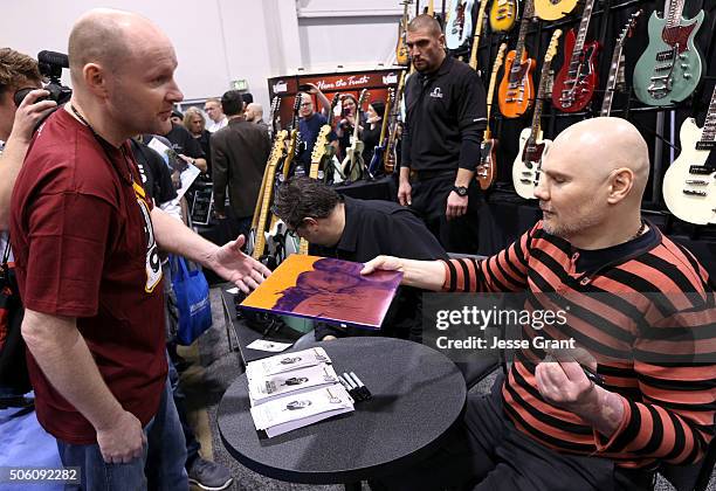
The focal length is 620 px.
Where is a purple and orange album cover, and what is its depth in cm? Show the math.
Pixel: (326, 291)
Edge pixels: (254, 290), (394, 295)
Apparent size = sqrt((394 - 254)^2 + (295 - 290)^2) = 140 px
True size ≈ 35.6 cm
Distance from the camera = focal length * true size / apparent size = 620 * 35.6 / 140 = 157.7 cm
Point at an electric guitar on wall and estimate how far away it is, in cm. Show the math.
Pixel: (534, 135)
Edge pixels: (522, 196), (555, 30)
Apparent size = sqrt((555 - 522)^2 + (196 - 30)^2) = 169 px
True size ≈ 92.5 cm
Distance from the camera = focal length * true size / apparent size = 620 * 92.5 / 169 = 339.3 cm
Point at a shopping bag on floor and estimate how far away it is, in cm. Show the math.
Pixel: (191, 301)
Edge pixels: (183, 257), (193, 341)
Apparent size = sqrt((193 - 183)^2 + (341 - 257)^2) = 85 px
True size ≈ 34.7 cm
Distance from the camera = focal length * true size / apparent size = 620 * 34.7 / 85 = 253.1 cm
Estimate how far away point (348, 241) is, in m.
2.07
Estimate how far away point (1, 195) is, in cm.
154.3
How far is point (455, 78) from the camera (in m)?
2.86
